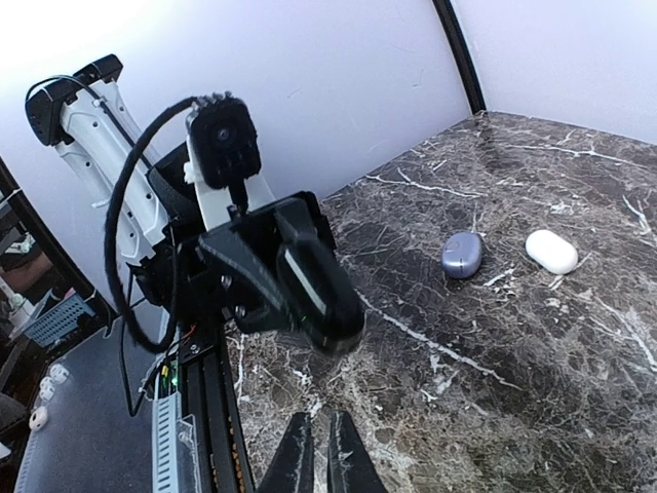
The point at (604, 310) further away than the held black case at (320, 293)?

yes

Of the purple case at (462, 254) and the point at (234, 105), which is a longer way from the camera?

purple case at (462, 254)

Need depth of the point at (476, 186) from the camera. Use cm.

50.0

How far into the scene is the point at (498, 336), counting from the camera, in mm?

290

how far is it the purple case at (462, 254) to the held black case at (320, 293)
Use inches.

10.9

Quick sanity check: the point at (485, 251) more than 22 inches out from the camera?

no

